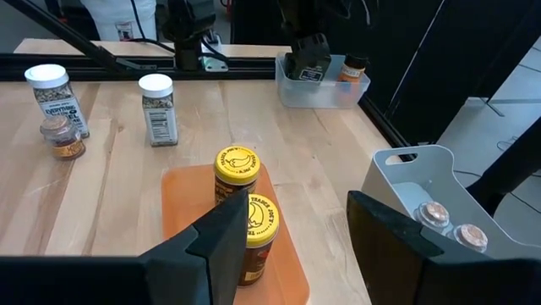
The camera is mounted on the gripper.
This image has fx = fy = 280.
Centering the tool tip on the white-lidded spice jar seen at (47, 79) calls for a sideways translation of 12.0 inches to the left.
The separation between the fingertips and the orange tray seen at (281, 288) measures 9.6 inches.
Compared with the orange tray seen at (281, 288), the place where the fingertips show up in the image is higher.
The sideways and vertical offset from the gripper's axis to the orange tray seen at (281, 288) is 0.1 inches to the left and 7.8 inches down.
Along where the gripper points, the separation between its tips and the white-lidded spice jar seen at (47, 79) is 10.6 inches.
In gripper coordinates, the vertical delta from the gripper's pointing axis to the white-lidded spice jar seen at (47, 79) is 0.9 inches up.
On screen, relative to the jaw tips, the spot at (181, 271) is lower.
